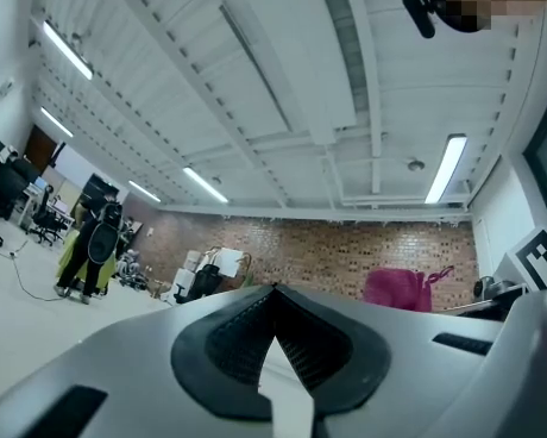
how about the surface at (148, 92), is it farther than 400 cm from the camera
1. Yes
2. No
2
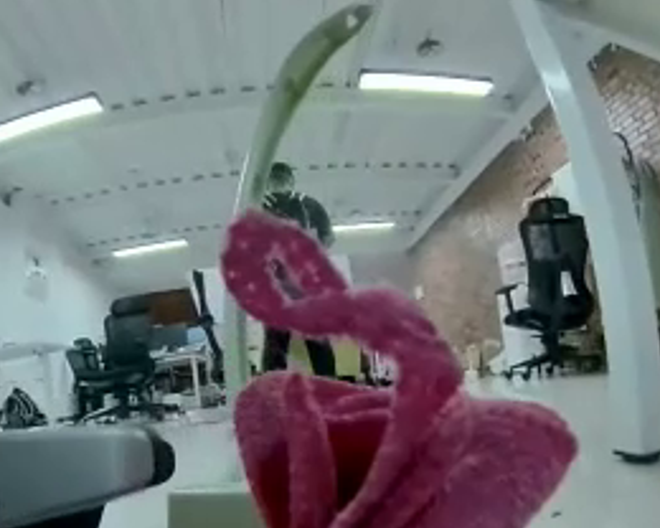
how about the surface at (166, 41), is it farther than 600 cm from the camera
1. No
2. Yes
1
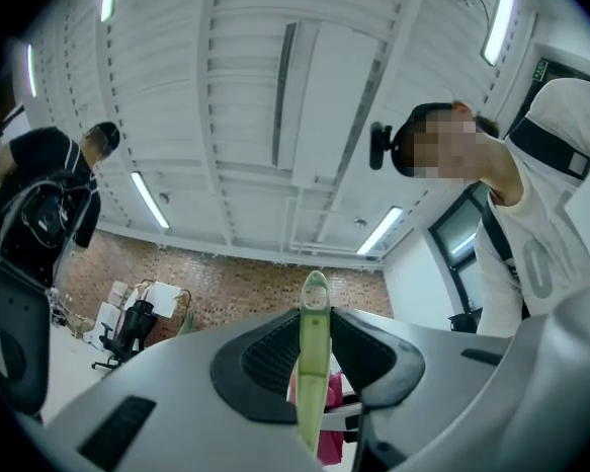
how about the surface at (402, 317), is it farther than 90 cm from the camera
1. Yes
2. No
1
